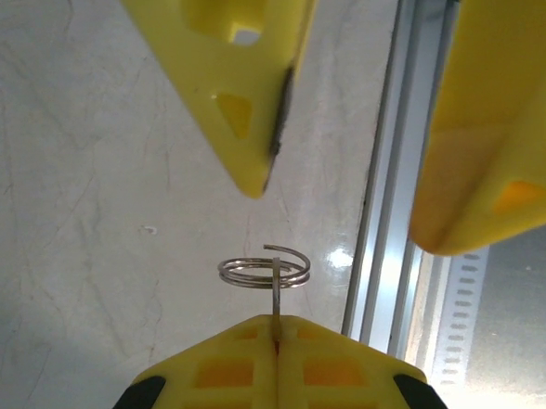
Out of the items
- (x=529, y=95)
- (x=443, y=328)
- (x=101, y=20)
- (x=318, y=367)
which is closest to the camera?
(x=529, y=95)

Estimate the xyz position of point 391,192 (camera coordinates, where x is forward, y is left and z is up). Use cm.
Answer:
(30.8, -10.0, 1.0)

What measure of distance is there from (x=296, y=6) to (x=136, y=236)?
24.4 cm

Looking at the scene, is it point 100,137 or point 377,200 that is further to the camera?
point 377,200

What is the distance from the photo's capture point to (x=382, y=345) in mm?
320

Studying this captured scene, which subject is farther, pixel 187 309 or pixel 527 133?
pixel 187 309

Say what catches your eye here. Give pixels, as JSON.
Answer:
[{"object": "silver split ring", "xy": [264, 271]}, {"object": "key", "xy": [277, 296]}]

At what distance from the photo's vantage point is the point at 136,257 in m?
0.26

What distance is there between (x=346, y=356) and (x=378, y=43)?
11.15 inches

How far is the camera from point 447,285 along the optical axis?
332mm

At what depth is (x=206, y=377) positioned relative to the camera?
0.07 meters

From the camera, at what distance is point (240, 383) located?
73 mm

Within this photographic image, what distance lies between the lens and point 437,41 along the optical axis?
0.31 metres

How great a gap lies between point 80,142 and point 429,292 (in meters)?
0.31

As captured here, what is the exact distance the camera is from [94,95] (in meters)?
0.24

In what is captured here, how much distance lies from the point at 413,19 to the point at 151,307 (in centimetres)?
31.0

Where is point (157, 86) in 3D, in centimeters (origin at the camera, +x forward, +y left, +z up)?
(25.4, 8.1, 8.3)

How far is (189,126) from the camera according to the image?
261 millimetres
